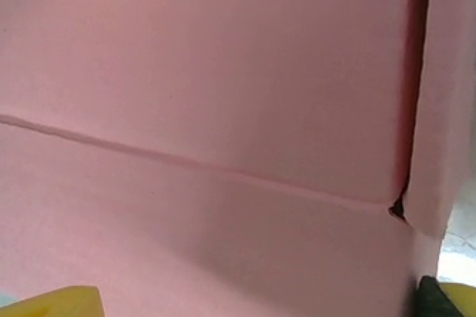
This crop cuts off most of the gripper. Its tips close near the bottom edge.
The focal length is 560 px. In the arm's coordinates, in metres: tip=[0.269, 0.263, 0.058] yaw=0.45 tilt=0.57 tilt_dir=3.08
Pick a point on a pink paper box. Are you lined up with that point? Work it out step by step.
Pink paper box: at (175, 114)
Going straight down, the gripper lands at: (276, 297)
Offset right in the image: about -0.019 m
Offset up in the image: about 0.031 m
Image right, in the arm's axes = (cos(yaw), sin(yaw)) = (cos(0.45), sin(0.45)) = (0.900, 0.435)
Image up, in the arm's axes = (-sin(yaw), cos(yaw)) = (-0.435, 0.900)
Move = offset right * image right + offset up * image up = -0.019 * (0.900, 0.435) + 0.031 * (-0.435, 0.900) = (-0.031, 0.020) m
Target = tip + move = (0.269, 0.263) + (-0.031, 0.020) = (0.238, 0.283) m
Distance to move = sqrt((-0.031)^2 + 0.020^2) = 0.037 m
Lined up (within 0.02 m)? 0.037 >= 0.02, so no
